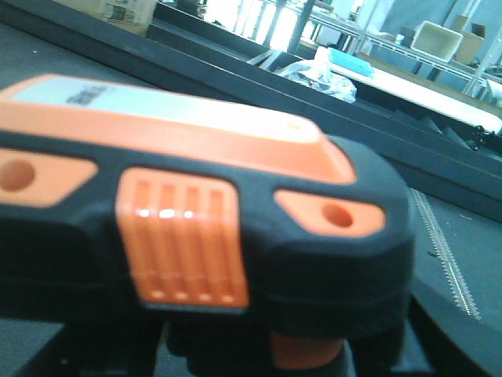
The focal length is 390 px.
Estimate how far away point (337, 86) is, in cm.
141.3
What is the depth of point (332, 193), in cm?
6.9
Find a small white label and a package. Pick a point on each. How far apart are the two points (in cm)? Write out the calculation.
Small white label: pixel (243, 119), depth ~ 8.7 cm
Package: pixel (131, 15), depth ~ 87.6 cm
Difference in the image plane ~ 43.8 cm
Depth difference = 87.6 - 8.7 = 78.9 cm
Straight-line distance = sqrt(difference in the image plane**2 + depth difference**2) = sqrt(43.8**2 + 78.9**2) = 90.2 cm
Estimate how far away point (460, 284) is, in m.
0.512
